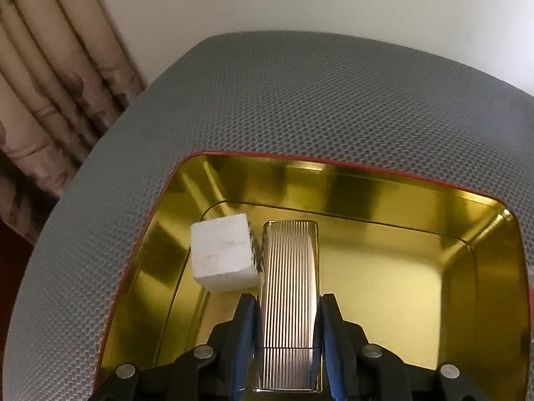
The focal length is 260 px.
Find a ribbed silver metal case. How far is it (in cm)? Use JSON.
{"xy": [289, 286], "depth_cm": 11.6}
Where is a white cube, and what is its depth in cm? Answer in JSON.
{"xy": [221, 259], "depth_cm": 12.6}
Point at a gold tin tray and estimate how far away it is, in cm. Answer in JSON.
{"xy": [491, 268], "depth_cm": 11.0}
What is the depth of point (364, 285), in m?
0.148
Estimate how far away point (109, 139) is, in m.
0.245
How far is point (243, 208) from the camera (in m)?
0.172
